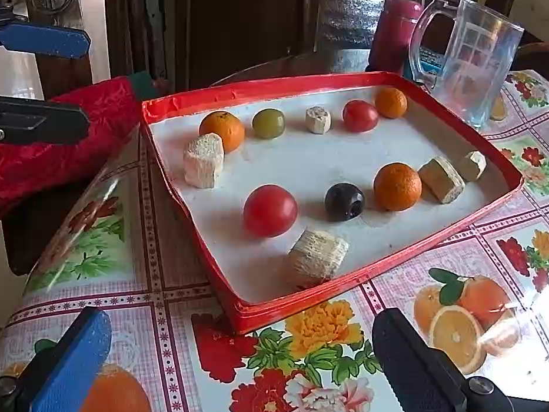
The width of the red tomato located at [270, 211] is 3.1 centimetres.
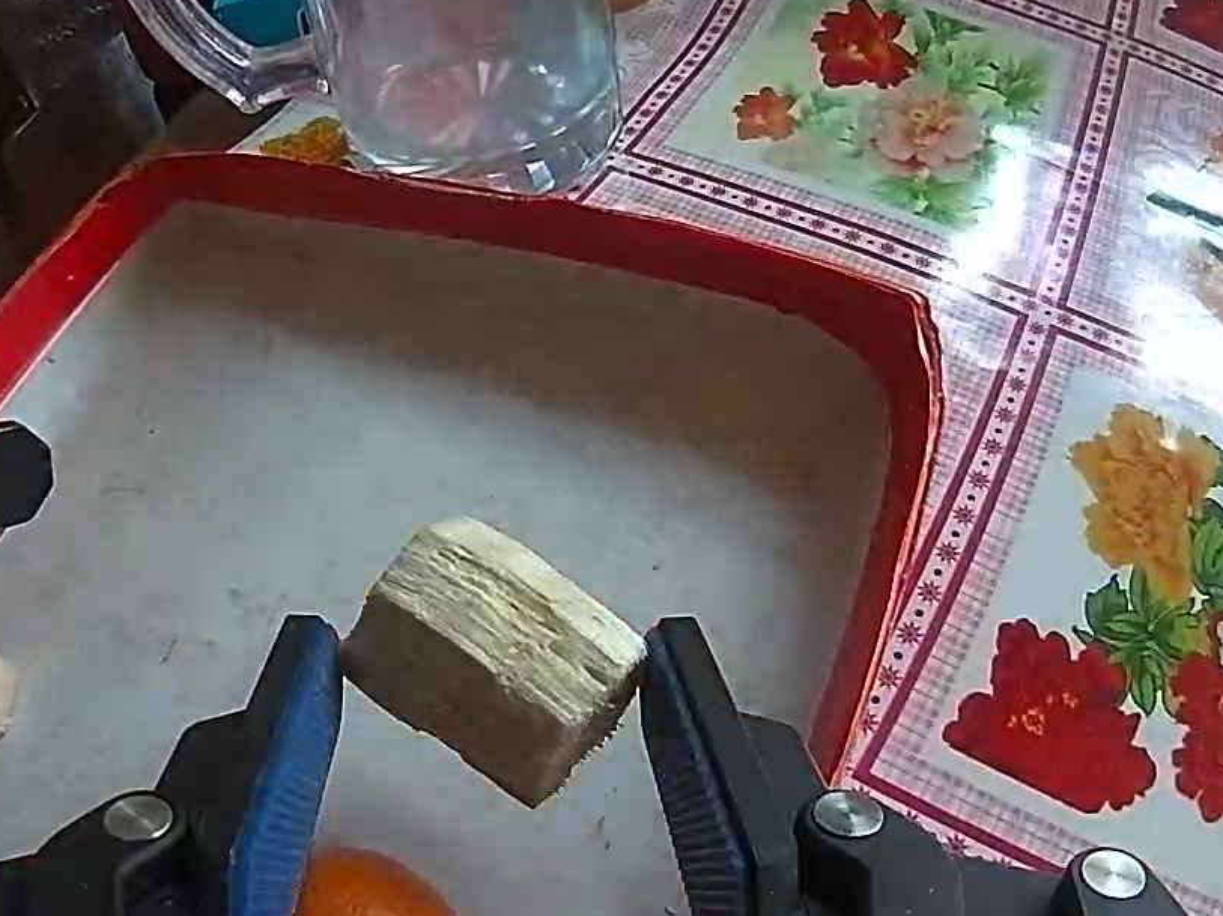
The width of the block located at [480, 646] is 3.4 centimetres.
